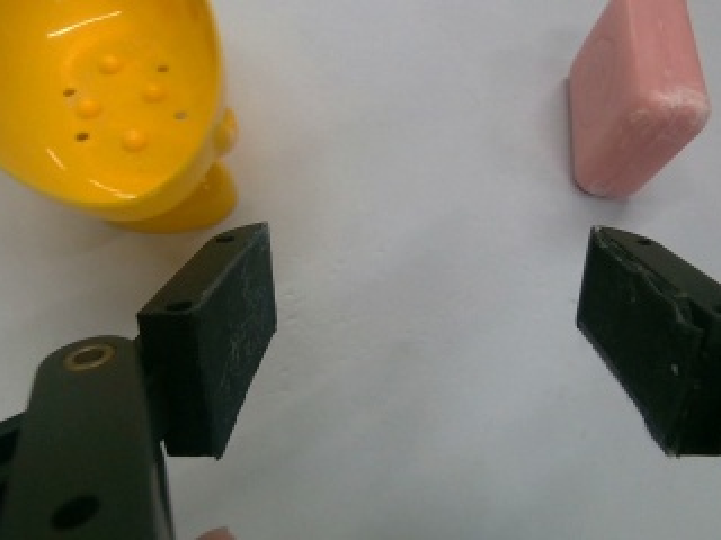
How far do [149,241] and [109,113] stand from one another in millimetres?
45

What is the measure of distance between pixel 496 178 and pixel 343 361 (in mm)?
101

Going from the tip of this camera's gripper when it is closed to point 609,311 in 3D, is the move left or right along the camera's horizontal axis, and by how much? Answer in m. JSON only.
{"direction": "right", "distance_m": 0.037}

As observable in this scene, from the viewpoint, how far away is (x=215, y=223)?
182mm

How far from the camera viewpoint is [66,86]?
175 millimetres

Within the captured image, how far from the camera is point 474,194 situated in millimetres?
198

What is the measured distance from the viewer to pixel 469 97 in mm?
223

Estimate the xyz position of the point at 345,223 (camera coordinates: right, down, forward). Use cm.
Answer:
(-0.5, -1.8, 18.7)

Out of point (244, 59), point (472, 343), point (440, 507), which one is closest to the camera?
point (440, 507)

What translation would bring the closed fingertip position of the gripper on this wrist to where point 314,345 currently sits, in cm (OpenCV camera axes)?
(-2.8, 3.0, 5.8)

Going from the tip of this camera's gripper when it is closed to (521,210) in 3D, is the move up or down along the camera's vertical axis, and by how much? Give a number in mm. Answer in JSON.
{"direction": "up", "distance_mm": 20}

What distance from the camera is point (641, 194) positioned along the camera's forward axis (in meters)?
0.206

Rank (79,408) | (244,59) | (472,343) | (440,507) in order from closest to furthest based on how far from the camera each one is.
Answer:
(79,408) < (440,507) < (472,343) < (244,59)

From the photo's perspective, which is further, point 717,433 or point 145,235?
point 145,235

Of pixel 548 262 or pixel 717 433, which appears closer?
pixel 717 433

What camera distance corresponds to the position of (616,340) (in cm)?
9.1

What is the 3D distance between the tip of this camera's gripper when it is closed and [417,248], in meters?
0.078

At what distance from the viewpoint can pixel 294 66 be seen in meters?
0.221

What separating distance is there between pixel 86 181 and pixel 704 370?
162 millimetres

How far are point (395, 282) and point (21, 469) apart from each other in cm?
13.2

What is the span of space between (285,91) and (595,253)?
16.0 centimetres

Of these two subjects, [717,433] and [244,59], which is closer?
[717,433]

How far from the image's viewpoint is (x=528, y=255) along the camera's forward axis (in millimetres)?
187

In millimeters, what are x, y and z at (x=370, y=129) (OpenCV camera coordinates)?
(5, -60, 209)

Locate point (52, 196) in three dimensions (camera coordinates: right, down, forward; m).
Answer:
(-0.072, -0.017, 0.121)

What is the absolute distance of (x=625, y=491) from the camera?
0.151 metres

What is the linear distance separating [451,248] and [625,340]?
10.1 cm
